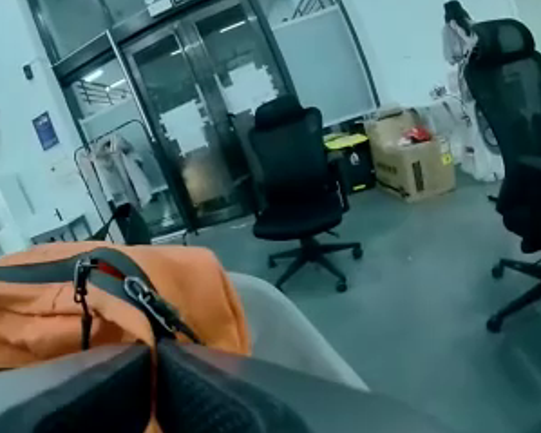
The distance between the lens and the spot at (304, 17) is 2869 mm.
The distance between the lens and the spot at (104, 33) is 2485 mm.
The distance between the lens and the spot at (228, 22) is 2759 mm.
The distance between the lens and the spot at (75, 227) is 2758 mm.
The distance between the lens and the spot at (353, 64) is 3070 mm.
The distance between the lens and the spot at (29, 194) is 2697 mm.
